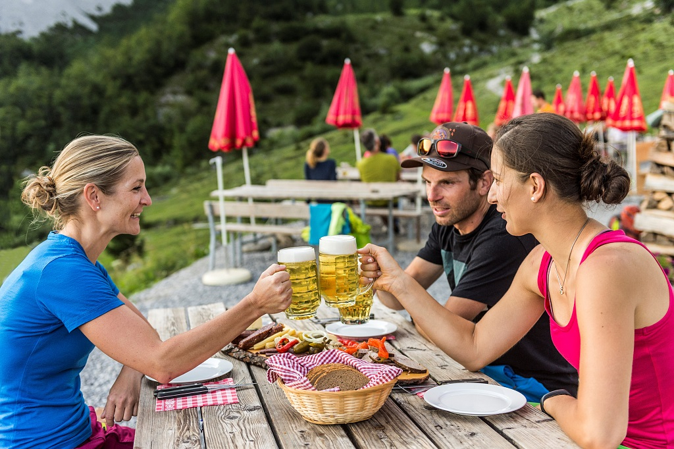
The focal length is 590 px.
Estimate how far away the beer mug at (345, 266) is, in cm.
156.5
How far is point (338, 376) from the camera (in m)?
1.32
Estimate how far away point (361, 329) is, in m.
2.02
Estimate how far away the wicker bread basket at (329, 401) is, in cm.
129.2
